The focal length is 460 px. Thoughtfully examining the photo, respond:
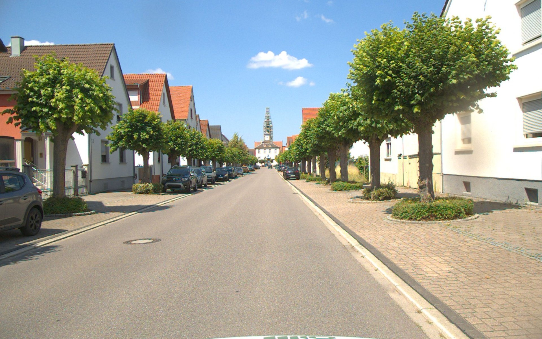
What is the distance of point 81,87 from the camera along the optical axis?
49.8 feet

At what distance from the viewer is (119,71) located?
32.2 metres

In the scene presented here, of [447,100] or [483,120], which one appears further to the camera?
[483,120]

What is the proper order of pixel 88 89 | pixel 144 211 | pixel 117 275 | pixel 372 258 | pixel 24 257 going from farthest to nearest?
1. pixel 144 211
2. pixel 88 89
3. pixel 24 257
4. pixel 372 258
5. pixel 117 275

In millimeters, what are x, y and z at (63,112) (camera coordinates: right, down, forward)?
(-6920, -1682, 14883)

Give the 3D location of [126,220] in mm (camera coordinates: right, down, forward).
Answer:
(-4654, 1581, 14193)

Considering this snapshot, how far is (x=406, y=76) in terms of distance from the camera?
11060 mm

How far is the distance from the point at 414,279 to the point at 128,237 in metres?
6.54

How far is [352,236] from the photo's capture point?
980 centimetres

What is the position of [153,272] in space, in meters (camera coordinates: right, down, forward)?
(-1.74, 1.44, 6.52)

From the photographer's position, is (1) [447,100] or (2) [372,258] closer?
(2) [372,258]

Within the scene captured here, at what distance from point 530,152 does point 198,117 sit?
58.1 meters

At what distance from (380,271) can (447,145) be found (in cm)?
1418

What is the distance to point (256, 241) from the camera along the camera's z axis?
9.20 meters

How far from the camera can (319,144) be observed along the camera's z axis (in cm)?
3037

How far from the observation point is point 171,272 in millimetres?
6484

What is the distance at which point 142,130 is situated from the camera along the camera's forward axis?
26.1 m

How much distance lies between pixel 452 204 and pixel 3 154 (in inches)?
1050

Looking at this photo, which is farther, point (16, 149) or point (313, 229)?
point (16, 149)

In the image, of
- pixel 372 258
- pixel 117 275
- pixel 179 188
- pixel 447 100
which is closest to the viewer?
pixel 117 275

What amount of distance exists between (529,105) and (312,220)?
7.24 meters

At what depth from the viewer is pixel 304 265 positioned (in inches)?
278

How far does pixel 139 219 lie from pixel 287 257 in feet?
25.6
